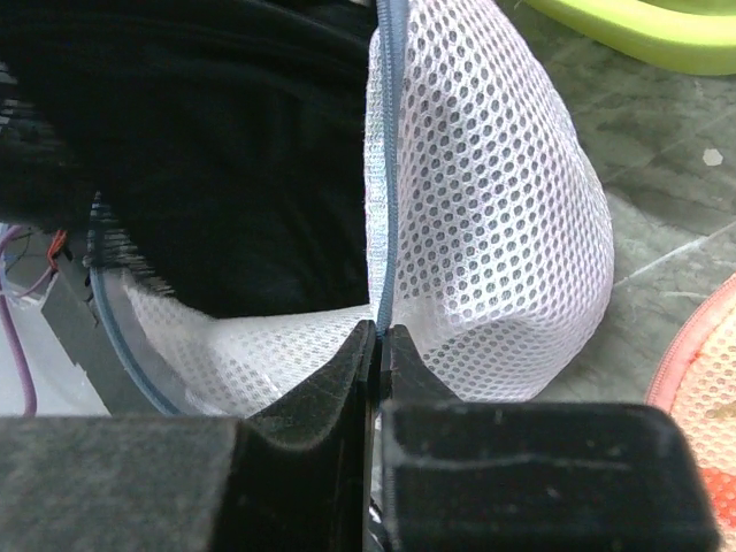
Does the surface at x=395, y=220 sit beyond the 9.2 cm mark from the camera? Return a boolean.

true

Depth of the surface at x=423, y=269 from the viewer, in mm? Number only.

141

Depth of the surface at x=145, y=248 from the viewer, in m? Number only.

0.177

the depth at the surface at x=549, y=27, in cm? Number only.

22.9

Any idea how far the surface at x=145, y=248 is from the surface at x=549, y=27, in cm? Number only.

20.2

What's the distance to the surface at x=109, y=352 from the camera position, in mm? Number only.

364

